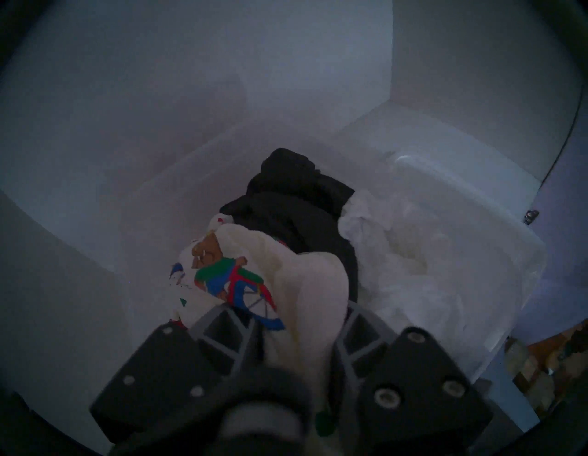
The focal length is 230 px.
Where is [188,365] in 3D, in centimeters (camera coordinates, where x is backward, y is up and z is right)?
(-5.9, -4.0, -3.0)

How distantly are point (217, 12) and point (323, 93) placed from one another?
314 millimetres

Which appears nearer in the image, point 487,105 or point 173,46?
point 173,46

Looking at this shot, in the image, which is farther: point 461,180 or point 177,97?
point 461,180

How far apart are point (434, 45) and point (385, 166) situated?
351 mm

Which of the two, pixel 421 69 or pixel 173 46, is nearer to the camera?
pixel 173 46

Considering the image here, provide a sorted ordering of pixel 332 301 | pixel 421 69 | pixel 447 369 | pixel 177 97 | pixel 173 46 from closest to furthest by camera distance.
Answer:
pixel 447 369, pixel 332 301, pixel 173 46, pixel 177 97, pixel 421 69

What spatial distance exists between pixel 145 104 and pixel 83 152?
13.5 cm

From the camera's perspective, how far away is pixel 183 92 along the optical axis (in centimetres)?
36.5

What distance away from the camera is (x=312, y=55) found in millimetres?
458

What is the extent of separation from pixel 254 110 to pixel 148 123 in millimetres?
216

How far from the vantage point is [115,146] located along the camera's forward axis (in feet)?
1.140

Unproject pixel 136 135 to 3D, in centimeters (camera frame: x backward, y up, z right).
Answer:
(-36.0, 16.3, -27.8)

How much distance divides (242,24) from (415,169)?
18.42 inches

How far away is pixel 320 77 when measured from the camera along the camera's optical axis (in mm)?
509

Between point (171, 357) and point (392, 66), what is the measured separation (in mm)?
834

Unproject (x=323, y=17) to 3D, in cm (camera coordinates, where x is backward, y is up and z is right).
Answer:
(-40.9, 44.9, 6.7)

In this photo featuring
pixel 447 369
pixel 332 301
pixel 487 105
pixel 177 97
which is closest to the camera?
pixel 447 369

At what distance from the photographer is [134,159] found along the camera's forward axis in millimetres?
383

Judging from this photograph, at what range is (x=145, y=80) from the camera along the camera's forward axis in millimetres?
314

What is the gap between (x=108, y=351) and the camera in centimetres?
32.9

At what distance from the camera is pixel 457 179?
1.512 ft

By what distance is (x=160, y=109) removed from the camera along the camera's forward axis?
0.358 meters
